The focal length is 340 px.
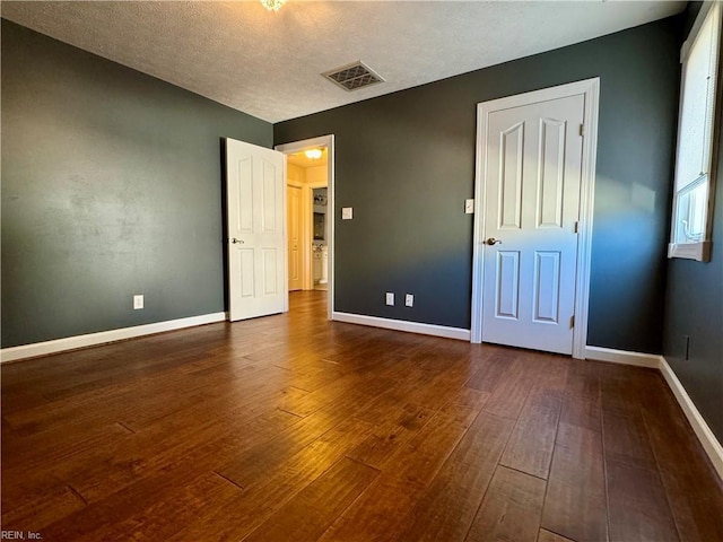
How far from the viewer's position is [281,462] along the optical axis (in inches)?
50.9

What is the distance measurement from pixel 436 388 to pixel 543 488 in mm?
838

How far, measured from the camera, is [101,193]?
2.81 m

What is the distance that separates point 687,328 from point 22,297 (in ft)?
13.9

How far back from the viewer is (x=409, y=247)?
332 cm

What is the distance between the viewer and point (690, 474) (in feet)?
4.06

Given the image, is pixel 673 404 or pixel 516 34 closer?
pixel 673 404

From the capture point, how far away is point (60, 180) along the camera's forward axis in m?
2.58

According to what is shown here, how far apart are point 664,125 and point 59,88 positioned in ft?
14.2

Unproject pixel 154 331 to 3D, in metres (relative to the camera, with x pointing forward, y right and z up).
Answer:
(3.19, -1.96, -0.57)

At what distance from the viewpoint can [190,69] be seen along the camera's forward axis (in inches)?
115

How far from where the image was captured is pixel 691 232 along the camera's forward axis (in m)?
1.85

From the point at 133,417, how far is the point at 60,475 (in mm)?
429

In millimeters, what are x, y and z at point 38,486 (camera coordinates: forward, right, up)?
(1158, -1108, -740)

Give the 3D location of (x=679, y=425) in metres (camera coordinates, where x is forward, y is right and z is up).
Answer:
(1.59, 1.50, -0.73)

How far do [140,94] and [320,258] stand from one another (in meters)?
4.81

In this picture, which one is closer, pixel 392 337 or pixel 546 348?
pixel 546 348

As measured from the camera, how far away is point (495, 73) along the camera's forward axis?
280cm

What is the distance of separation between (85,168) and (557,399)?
374 cm

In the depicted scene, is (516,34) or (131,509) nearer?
(131,509)

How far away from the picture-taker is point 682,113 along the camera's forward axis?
6.88 feet

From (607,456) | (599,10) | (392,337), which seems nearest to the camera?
(607,456)

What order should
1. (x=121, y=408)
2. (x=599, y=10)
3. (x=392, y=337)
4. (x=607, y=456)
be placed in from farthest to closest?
(x=392, y=337) > (x=599, y=10) > (x=121, y=408) > (x=607, y=456)
